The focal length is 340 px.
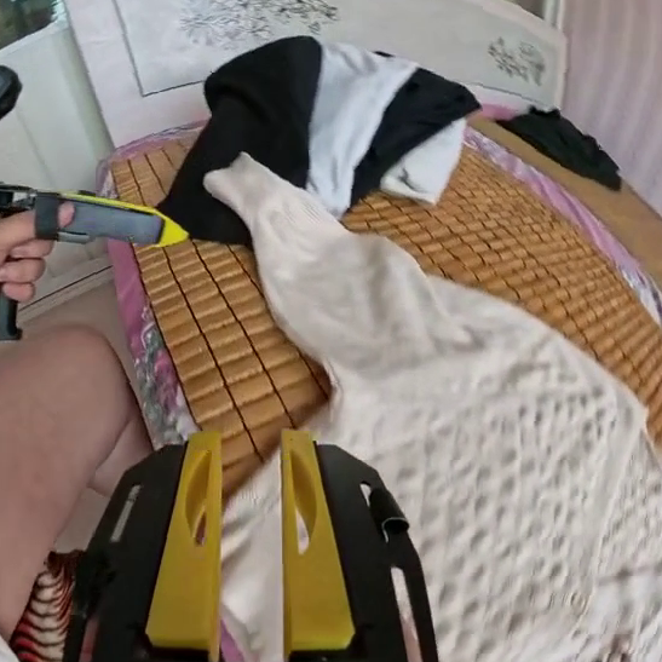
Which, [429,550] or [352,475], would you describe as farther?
[429,550]

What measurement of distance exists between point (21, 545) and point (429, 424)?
1.259ft

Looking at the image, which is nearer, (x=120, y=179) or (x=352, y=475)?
(x=352, y=475)

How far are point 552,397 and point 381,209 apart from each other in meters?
0.35

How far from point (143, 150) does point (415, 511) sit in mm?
834

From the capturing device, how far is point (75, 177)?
809 mm

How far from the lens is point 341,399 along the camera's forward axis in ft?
0.93

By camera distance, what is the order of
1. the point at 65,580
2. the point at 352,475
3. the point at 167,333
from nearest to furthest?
the point at 352,475 < the point at 65,580 < the point at 167,333

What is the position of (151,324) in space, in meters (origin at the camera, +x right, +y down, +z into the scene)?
(-0.198, -0.015, 0.351)

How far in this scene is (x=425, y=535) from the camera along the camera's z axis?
0.774 ft

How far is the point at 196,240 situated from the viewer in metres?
0.44

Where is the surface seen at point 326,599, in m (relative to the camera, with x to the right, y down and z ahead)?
(0.002, 0.052, 0.053)

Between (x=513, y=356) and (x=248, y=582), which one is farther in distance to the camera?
(x=513, y=356)

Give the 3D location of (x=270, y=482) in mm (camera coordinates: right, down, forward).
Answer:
(-45, 117, 243)

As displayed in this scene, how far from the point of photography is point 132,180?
0.56 metres

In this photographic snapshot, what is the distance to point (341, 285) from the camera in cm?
40.3

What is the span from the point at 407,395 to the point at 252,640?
246mm

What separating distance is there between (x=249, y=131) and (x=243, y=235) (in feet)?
0.48

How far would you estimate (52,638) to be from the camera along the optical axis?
0.14m

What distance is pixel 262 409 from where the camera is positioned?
293 millimetres

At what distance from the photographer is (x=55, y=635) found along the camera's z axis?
14.1 centimetres

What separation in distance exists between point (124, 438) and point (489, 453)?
39.7cm

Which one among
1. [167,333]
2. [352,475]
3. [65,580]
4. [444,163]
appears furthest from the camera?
[444,163]
